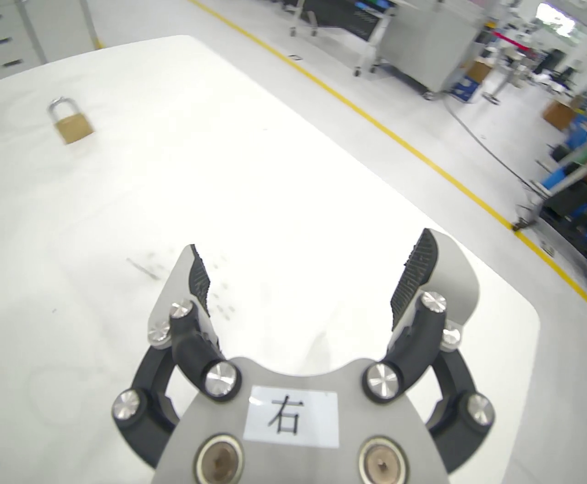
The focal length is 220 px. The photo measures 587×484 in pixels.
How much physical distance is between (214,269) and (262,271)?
0.184ft

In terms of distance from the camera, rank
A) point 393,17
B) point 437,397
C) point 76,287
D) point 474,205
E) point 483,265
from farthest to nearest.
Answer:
point 393,17 > point 474,205 > point 483,265 > point 437,397 > point 76,287

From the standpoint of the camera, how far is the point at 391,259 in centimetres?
32.0

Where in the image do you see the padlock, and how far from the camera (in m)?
(74,127), 0.288 m

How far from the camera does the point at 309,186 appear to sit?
1.161 ft

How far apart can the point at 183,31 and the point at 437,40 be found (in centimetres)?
263.3

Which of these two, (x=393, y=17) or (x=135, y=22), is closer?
(x=135, y=22)

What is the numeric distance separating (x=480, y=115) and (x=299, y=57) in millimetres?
2337

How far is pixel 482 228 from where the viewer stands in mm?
1536

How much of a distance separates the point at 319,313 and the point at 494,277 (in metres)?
0.306

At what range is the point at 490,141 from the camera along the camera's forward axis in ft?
7.643

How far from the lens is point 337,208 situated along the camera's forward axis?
1.129 ft

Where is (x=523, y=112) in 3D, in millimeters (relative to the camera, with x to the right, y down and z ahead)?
(3510, -1919, 3239)

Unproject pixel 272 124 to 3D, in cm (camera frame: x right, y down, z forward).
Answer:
(-5.3, -20.5, 41.1)

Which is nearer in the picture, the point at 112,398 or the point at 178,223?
the point at 112,398

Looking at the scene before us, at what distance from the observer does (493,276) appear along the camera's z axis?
348 mm

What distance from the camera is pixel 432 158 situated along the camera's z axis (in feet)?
6.106

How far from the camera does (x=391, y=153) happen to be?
175.4cm
